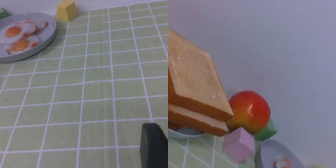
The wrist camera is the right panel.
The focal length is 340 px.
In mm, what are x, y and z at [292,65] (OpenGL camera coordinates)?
(73, 34, -610)

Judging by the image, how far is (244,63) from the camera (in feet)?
1.98

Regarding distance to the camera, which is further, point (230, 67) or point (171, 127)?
point (230, 67)

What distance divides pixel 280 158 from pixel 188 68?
0.32 metres

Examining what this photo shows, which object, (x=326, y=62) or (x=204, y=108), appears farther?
(x=326, y=62)

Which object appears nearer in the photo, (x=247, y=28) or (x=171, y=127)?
(x=171, y=127)

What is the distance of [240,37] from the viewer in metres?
0.58

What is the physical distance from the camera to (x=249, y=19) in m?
0.57

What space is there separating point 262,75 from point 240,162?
0.16 metres

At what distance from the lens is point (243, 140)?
1.708 ft

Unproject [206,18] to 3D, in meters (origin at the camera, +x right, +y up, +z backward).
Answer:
(-0.075, 0.107, -0.562)

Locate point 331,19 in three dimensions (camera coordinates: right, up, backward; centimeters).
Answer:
(13.2, 10.8, -57.2)

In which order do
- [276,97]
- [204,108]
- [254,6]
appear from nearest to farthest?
[204,108] → [254,6] → [276,97]

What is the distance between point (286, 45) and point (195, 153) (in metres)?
0.25

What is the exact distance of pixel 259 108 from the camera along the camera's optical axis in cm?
55.8

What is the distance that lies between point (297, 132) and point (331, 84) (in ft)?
0.40

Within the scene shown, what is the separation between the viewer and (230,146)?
0.52 metres

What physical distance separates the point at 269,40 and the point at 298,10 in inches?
2.76

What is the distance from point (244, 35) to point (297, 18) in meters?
0.09

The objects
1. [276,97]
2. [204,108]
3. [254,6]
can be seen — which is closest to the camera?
[204,108]

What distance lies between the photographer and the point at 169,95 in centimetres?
37.9

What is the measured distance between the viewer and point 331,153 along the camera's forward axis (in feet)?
2.34

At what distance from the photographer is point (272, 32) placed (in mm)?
579
